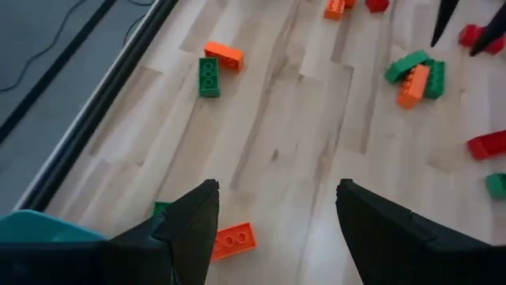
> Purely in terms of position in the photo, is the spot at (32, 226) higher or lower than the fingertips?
The spot at (32, 226) is lower in the photo.
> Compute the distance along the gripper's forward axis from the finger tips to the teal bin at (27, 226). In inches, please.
In the pointing direction, the distance still to close between the jaws and the teal bin at (27, 226) is 5.6 in.
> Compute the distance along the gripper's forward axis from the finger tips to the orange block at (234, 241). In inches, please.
In the pointing direction, the distance still to close between the jaws and the orange block at (234, 241) is 6.3 in.
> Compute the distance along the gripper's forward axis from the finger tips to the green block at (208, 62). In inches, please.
In the pointing direction, the distance still to close between the jaws and the green block at (208, 62) is 13.6 in.
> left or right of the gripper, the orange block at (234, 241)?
Aligning the TCP with the orange block at (234, 241) requires a shift to the left.
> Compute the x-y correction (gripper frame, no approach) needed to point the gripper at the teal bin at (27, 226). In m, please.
Aligning the claw with the teal bin at (27, 226) in the tool frame takes 0.270 m to the left and 0.130 m down.
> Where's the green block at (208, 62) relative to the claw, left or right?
In the photo, the green block at (208, 62) is found to the left of the gripper.
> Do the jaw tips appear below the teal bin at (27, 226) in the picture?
No.
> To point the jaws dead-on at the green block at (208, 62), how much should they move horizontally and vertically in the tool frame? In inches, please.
In the gripper's frame, pointing the fingers straight at the green block at (208, 62) calls for a shift of 3.5 in to the left and 1.5 in up.
